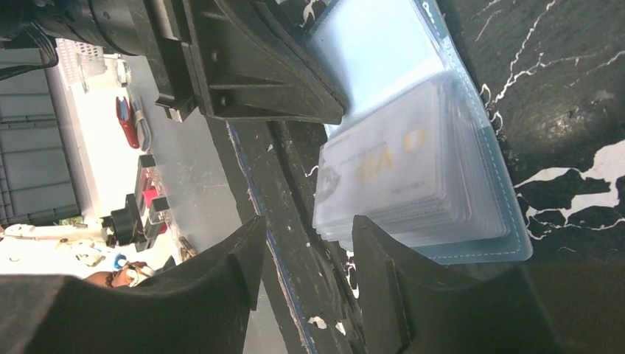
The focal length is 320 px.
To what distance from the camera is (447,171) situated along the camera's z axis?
4.90 inches

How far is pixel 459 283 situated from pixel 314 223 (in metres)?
0.13

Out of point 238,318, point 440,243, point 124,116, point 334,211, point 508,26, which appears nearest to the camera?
point 238,318

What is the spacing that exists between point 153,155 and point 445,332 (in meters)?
0.78

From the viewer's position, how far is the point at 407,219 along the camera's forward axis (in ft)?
0.45

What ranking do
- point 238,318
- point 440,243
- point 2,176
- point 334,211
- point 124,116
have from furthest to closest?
1. point 2,176
2. point 124,116
3. point 334,211
4. point 440,243
5. point 238,318

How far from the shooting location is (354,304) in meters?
0.25

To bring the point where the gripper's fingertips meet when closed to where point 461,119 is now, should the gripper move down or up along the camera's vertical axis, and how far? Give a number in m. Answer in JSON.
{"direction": "up", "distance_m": 0.045}

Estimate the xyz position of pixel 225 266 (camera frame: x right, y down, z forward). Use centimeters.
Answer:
(-2.3, 2.3, 8.5)

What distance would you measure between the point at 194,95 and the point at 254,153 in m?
0.14

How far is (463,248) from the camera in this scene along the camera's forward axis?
0.499ft

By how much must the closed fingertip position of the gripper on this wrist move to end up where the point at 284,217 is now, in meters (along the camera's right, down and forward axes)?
(-0.025, 0.016, 0.157)

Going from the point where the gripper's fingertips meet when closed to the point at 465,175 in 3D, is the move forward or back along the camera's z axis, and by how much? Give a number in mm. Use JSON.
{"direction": "back", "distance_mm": 20}

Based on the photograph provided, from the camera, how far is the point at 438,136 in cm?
13.1

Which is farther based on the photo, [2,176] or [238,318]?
[2,176]

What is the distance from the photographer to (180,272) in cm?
8.0

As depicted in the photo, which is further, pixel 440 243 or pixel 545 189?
pixel 440 243

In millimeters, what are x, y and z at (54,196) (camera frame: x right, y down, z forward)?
(-1514, 95, 1852)

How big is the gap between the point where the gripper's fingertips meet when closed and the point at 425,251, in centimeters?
6.5

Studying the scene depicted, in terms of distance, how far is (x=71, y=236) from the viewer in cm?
89.4

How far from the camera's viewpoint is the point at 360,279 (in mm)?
126

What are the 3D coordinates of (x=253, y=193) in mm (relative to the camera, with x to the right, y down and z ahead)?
(-63, 14, 341)

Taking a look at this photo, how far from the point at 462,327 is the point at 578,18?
12.0 cm

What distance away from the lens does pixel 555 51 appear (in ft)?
0.38

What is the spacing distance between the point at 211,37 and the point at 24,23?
0.09 metres

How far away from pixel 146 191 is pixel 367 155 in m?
0.79

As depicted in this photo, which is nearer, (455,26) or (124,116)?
(455,26)
